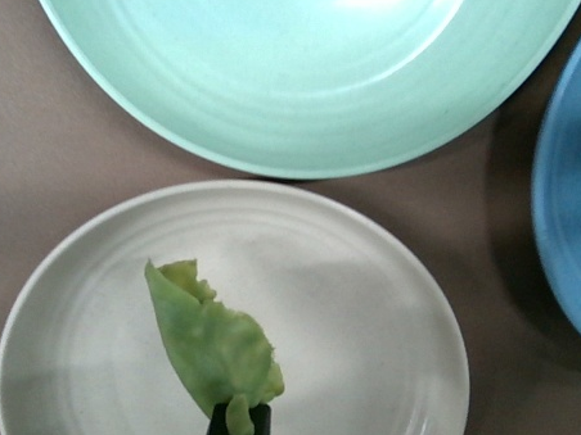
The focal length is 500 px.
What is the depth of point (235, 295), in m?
0.213
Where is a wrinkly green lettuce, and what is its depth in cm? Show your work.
Location: (221, 352)
Edges: (159, 268), (256, 404)
Size in the image = √((256 − 159)² + (404 − 268)²) = 167 px
Actual size ≈ 5.0 cm
Distance from the camera = focal length × actual size ÷ size in the image = 500 × 5.0 ÷ 167 = 15.0 cm
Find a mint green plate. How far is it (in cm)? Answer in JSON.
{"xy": [278, 62], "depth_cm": 18.7}
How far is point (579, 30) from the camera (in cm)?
19.2
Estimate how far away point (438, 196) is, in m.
0.210
